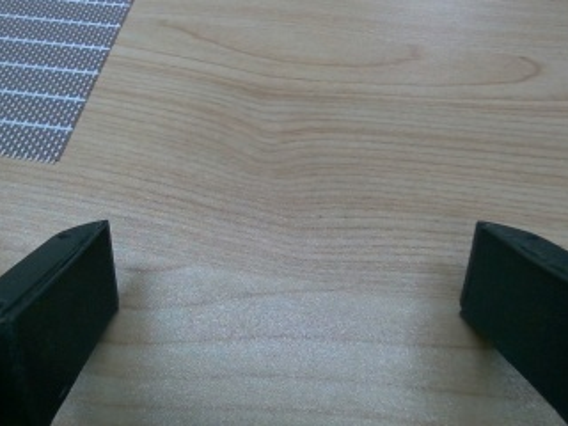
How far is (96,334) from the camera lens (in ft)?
0.245

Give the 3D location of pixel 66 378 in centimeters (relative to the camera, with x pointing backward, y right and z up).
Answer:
(-6.5, -3.8, -2.9)

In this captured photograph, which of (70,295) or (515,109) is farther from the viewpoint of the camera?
(515,109)

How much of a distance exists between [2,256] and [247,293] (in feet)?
0.224

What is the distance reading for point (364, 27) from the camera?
151 mm

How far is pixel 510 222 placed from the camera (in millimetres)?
116

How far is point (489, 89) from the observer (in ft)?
0.457

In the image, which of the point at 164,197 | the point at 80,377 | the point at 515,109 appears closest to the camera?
the point at 80,377

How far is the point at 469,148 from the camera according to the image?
0.417 feet

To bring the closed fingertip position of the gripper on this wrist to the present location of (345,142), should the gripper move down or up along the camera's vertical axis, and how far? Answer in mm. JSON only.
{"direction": "up", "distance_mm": 29}

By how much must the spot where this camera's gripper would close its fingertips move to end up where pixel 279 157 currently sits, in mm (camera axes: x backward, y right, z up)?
(-8, -2, 24)

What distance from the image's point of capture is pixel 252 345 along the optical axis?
0.310 ft

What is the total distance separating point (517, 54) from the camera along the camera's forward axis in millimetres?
149

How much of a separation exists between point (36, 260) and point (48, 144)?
0.221 ft

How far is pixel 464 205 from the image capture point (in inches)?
4.62

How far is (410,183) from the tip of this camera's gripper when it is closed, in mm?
41

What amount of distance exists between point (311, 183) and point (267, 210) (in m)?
0.016

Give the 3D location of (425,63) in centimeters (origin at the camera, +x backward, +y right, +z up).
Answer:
(-14.4, 5.1, 5.5)

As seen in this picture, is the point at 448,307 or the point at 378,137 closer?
the point at 448,307

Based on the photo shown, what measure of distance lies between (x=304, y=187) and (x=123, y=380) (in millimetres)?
70

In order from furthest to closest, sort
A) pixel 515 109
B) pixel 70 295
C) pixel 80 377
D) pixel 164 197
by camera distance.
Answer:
pixel 515 109, pixel 164 197, pixel 80 377, pixel 70 295

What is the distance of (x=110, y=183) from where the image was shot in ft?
0.368

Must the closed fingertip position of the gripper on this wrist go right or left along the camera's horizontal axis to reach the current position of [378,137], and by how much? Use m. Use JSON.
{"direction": "right", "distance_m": 0.030}

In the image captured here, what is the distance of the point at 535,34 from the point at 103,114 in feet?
0.534

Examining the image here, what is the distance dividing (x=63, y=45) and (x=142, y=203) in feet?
0.254

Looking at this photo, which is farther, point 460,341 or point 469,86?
point 469,86

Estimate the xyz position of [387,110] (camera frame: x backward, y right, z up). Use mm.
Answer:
(-132, 34, 34)
